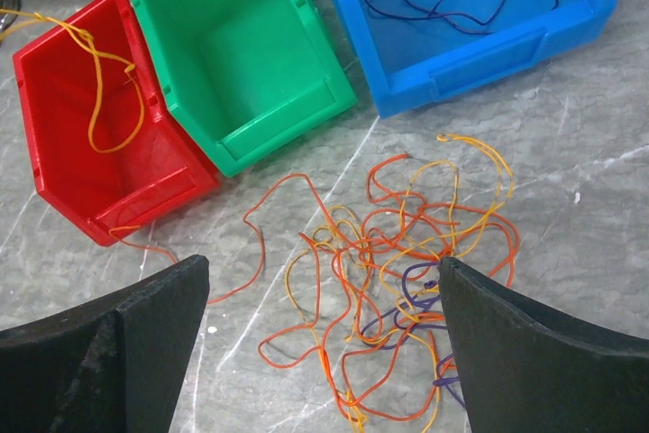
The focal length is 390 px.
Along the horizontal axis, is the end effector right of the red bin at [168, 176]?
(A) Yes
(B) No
(A)
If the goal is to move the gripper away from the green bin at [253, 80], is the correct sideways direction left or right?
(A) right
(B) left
(A)
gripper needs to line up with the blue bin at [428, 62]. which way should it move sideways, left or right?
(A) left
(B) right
(B)
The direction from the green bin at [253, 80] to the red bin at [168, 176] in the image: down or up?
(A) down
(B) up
(A)
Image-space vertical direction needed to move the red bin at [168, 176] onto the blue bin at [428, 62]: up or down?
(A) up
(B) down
(A)
